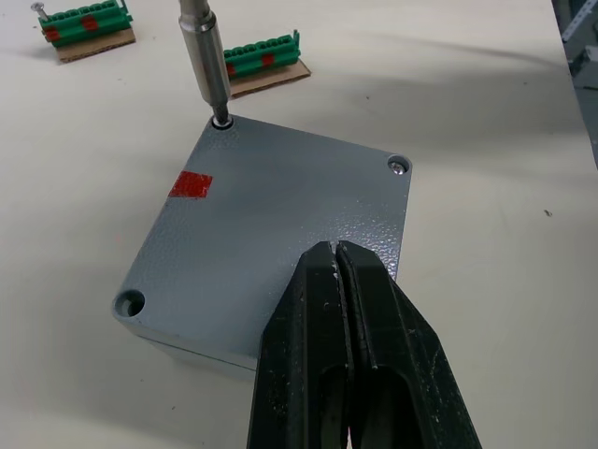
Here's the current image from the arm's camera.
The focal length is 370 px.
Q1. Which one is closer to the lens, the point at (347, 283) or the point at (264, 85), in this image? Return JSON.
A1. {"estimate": "point at (347, 283)"}

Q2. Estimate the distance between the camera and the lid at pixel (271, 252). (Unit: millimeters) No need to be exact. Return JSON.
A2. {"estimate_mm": 100}

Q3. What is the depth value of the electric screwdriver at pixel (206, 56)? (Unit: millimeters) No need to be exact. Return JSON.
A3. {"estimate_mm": 98}

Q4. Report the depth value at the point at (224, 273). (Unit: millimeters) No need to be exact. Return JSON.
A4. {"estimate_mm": 96}

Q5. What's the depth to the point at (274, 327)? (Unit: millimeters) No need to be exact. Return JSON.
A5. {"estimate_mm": 71}

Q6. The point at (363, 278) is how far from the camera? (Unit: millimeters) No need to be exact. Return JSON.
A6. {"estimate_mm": 80}

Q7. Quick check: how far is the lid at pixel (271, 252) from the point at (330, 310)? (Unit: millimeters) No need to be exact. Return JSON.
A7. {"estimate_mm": 35}

